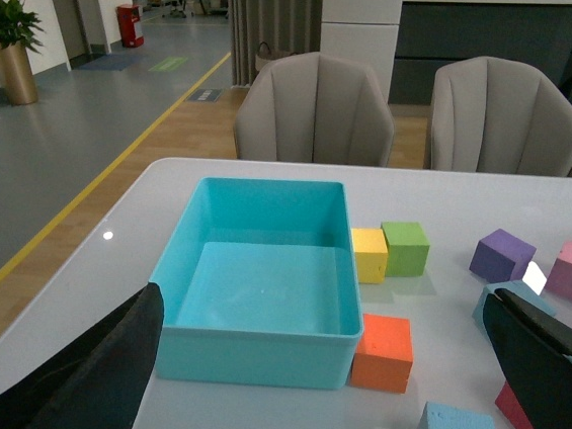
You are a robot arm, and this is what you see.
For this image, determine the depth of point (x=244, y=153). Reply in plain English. Depth: 102.9 cm.
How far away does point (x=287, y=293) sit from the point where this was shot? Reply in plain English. 58.3 cm from the camera.
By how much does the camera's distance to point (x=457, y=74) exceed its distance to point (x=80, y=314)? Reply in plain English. Roughly 45.7 cm.
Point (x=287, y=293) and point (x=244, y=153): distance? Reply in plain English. I'd say 53.2 cm.
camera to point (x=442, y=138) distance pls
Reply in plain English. About 101.9 cm from the camera.
